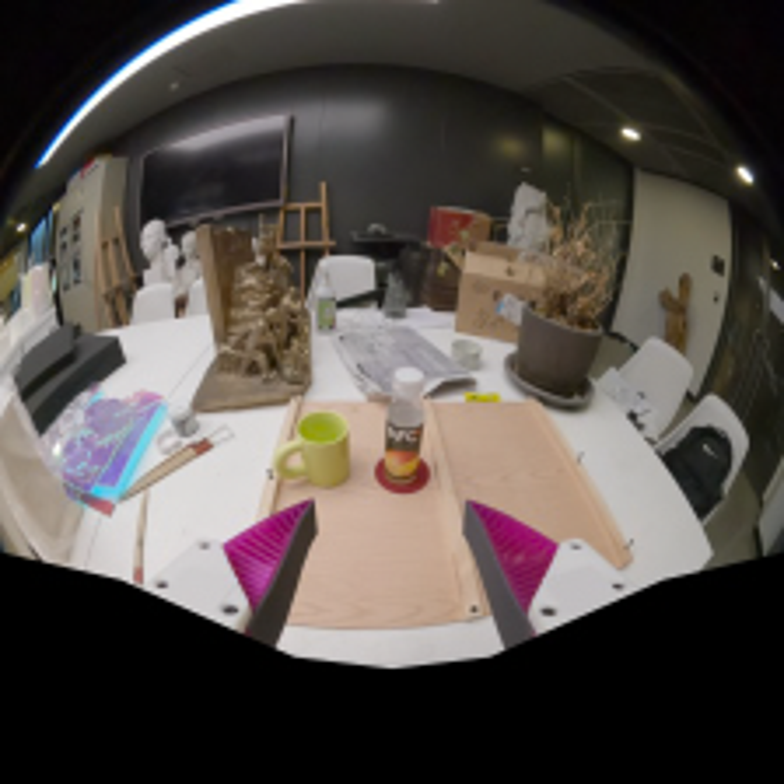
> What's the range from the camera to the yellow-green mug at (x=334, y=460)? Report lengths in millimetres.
Looks like 430 mm.
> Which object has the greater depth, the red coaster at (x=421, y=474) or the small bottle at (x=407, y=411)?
The red coaster, I'd say.
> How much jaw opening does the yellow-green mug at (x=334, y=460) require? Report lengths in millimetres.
Approximately 96 mm.
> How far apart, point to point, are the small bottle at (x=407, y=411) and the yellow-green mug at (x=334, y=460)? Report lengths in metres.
Approximately 0.133 m.
